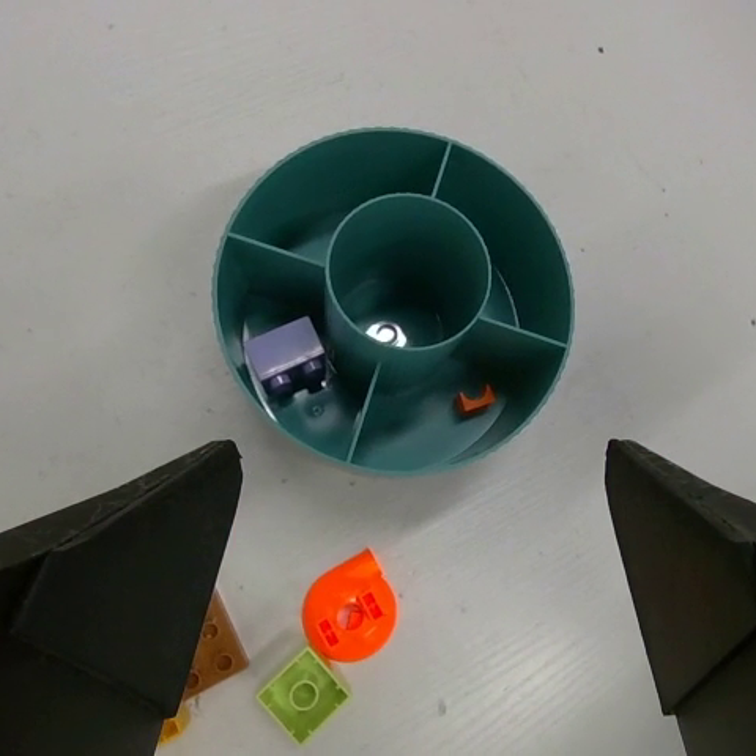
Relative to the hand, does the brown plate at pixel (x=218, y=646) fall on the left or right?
Left, as far as I can tell.

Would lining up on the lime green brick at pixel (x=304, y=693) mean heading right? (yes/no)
No

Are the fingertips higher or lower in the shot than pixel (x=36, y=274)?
The fingertips are lower in the shot.

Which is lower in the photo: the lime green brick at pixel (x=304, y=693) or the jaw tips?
In the photo, the lime green brick at pixel (x=304, y=693) appears lower than the jaw tips.

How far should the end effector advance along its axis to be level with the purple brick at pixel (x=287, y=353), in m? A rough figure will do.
I'd say 0.10 m.

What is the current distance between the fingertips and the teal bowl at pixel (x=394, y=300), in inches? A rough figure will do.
It measures 7 in.

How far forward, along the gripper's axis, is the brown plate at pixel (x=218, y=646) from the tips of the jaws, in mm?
6 mm more.

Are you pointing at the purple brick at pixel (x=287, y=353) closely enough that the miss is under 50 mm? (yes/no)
No

